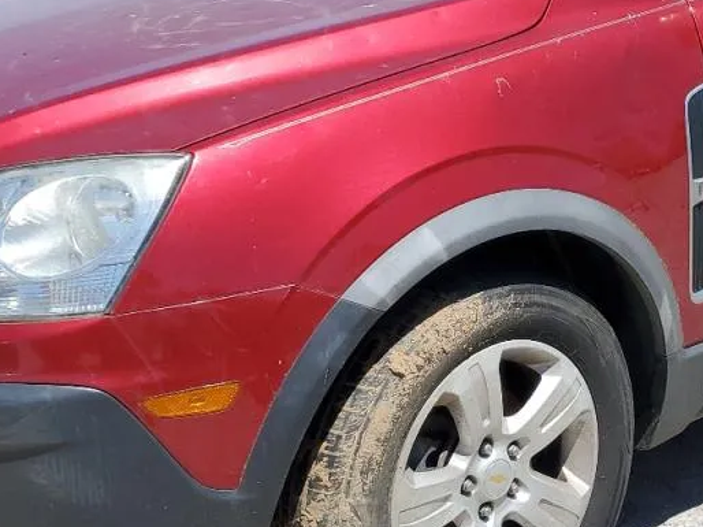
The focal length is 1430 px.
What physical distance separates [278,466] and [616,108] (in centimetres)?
97

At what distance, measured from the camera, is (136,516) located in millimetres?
2355

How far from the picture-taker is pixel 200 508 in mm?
2392

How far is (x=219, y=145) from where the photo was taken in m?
2.35

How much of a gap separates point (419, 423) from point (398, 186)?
1.43 feet

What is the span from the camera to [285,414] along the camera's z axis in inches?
94.9

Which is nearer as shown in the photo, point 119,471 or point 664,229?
point 119,471

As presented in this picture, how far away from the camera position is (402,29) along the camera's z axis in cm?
262

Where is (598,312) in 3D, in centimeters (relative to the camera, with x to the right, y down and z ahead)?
(49, 10, 284)

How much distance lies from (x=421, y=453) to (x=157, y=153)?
0.79 m

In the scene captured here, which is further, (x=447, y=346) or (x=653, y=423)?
(x=653, y=423)

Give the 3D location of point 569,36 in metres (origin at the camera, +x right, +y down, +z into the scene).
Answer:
(0.42, -0.44, 2.74)

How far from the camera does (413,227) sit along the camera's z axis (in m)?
2.49

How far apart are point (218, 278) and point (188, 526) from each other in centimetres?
42

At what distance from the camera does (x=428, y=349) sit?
255cm

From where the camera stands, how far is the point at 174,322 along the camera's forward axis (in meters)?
2.30

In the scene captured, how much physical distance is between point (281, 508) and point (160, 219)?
1.94ft

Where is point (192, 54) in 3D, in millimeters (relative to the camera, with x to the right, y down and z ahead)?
(-282, -373, 2568)

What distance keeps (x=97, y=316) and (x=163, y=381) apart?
0.15 m

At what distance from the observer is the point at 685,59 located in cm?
288
